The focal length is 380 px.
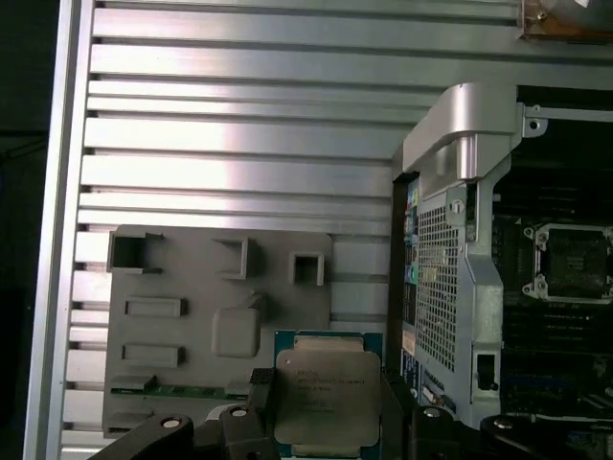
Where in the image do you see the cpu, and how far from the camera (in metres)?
(326, 393), 0.151 metres

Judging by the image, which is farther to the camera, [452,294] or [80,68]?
[80,68]

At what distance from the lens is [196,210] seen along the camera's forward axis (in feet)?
1.280

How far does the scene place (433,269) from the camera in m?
0.289

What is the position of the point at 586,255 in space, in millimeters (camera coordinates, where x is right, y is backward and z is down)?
(273, -364, 21)

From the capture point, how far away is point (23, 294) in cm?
121.1

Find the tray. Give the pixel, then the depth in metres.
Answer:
[192, 327], 0.375 metres

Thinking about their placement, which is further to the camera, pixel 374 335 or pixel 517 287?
pixel 517 287

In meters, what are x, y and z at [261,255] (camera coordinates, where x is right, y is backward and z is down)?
(-0.043, -0.381, 0.021)

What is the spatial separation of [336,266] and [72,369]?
28.6 centimetres

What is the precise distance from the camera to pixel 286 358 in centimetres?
15.3

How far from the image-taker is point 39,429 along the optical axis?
376 millimetres

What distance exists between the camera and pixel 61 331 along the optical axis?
382mm

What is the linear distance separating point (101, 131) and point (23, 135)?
88.5 cm

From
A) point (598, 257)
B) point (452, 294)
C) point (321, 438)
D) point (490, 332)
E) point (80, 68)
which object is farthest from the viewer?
point (80, 68)

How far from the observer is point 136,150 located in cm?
39.5

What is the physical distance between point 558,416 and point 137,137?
459 mm

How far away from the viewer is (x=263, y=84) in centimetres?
39.8

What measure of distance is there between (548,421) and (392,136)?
0.285m
